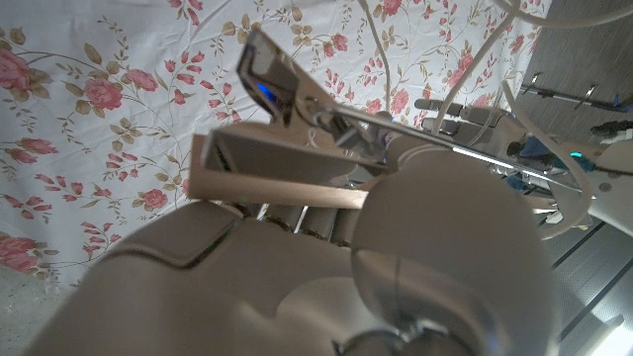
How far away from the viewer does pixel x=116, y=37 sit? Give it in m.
0.345
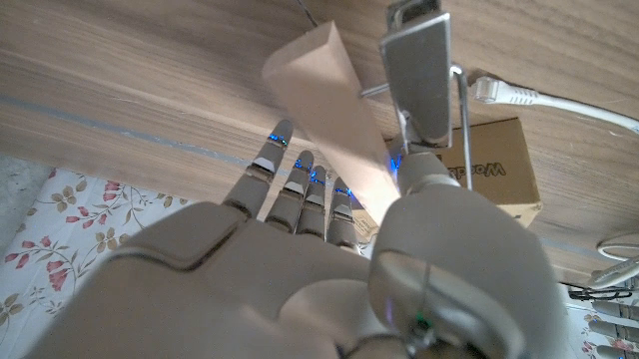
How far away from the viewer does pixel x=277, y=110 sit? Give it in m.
0.199
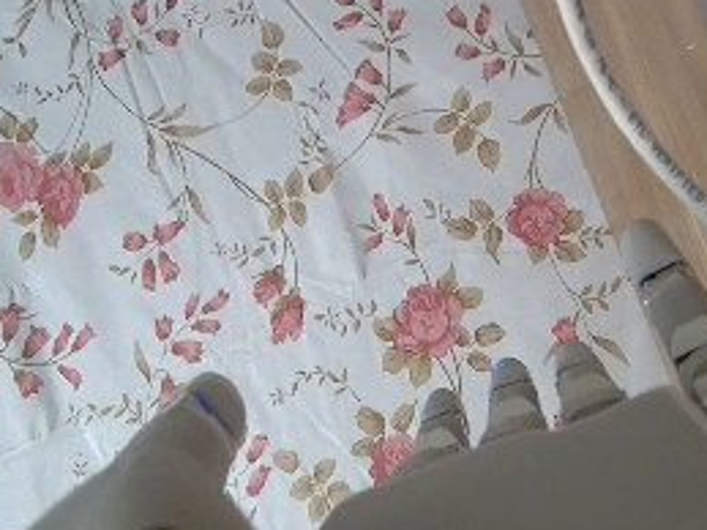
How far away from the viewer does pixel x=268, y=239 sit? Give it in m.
0.523
